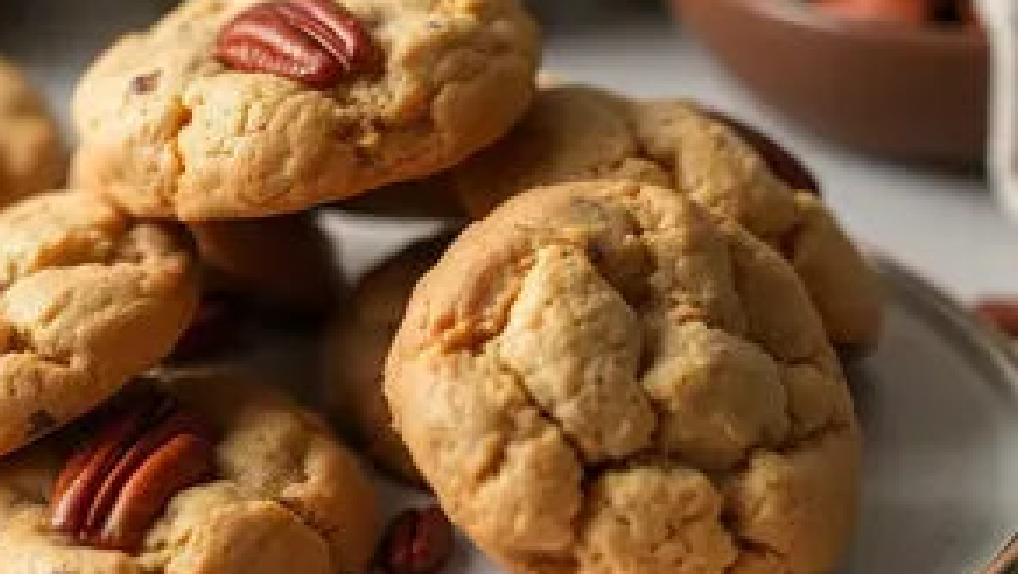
Prompt: Does the pecan half seen at (299, 40) appear closer to the camera than the wooden bowl seen at (820, 43) in this picture?
Response: Yes

Prompt: what depth is the point at (152, 89) at
Response: Roughly 0.720 m

Prompt: In the actual world, the pecan half seen at (299, 40) is how far from the point at (85, 250)?
Response: Roughly 0.050 m

Prompt: Compute the depth of the point at (85, 250) in camera coordinates.
Response: Roughly 0.718 m

Prompt: Depth to the point at (785, 320), please.
Response: Roughly 0.704 m

Prompt: How far does the camera sit from the point at (222, 148)?
Response: Roughly 0.703 m

